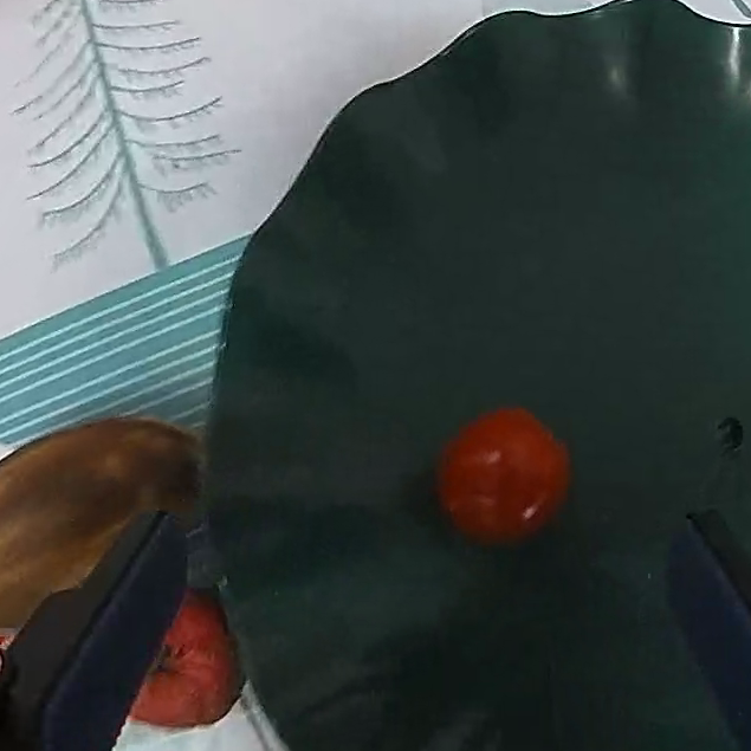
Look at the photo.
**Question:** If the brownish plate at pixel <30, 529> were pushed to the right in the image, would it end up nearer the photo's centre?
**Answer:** Yes.

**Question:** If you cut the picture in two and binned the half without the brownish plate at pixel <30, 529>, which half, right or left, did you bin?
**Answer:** Right.

